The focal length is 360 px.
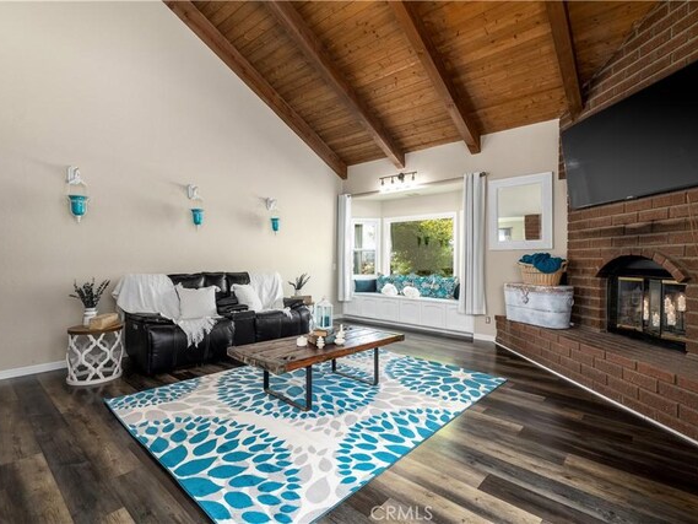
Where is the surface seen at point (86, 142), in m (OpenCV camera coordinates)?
(-2.82, -1.28, 3.91)

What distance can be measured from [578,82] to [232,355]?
4.32 meters

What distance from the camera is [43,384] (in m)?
3.27

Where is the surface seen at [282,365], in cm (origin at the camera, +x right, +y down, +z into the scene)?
(-45, 70, 245)

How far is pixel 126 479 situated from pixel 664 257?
4.03 meters

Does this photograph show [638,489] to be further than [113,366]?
No

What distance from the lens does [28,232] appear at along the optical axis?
3562mm

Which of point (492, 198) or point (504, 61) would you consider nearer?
point (504, 61)

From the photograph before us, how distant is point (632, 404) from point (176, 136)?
5.44 m

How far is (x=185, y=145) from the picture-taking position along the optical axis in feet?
15.4

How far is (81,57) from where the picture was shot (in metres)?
3.88

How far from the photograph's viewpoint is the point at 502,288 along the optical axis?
484 centimetres

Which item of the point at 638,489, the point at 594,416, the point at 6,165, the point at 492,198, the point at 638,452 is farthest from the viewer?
the point at 492,198

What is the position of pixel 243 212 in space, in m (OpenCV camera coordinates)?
(-1.56, -0.73, 5.35)

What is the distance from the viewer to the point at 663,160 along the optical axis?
2.72 m

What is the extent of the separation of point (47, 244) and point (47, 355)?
3.66 ft

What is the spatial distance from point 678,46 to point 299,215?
4.88 meters

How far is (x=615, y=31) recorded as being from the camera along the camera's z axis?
3296 millimetres

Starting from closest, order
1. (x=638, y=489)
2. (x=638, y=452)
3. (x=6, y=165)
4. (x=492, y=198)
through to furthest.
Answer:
(x=638, y=489) < (x=638, y=452) < (x=6, y=165) < (x=492, y=198)

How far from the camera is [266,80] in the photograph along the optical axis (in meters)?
5.39

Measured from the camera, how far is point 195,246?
4.83 m

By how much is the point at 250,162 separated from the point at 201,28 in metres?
1.78

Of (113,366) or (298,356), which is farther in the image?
(113,366)
